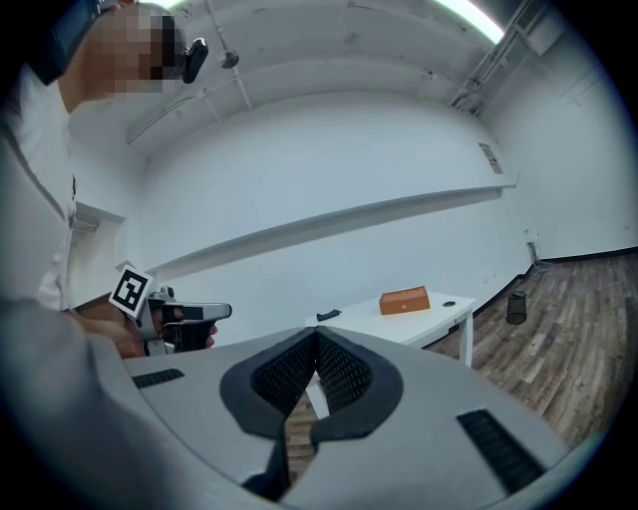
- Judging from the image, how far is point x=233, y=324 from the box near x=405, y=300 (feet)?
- About 4.6 feet, straight-line.
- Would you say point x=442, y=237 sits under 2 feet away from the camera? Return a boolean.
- false
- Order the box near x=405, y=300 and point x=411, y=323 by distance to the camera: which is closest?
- It's point x=411, y=323.
